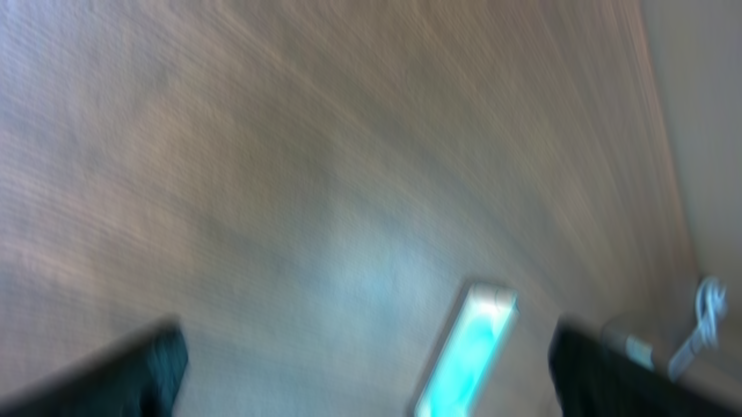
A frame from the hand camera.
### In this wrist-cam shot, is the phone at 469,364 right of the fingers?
Yes.

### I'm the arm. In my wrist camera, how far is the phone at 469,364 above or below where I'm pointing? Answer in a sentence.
In the wrist camera image, the vertical offset of the phone at 469,364 from the gripper's pointing line is 7.4 inches down.

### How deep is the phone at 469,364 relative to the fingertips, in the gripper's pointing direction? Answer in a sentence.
Projected onto the approach axis, the distance from the fingertips to the phone at 469,364 comes to 6.3 inches.

